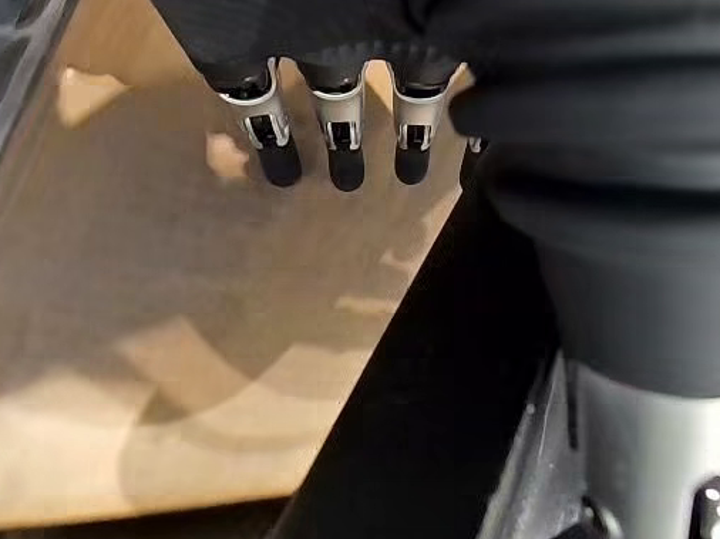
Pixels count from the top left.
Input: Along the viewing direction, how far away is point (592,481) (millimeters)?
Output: 73 millimeters
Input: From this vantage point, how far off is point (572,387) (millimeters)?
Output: 71 millimeters
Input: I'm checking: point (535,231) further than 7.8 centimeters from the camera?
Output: no
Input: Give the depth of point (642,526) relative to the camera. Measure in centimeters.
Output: 7 centimeters
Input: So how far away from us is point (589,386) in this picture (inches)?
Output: 3 inches
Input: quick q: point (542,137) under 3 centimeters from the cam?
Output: no
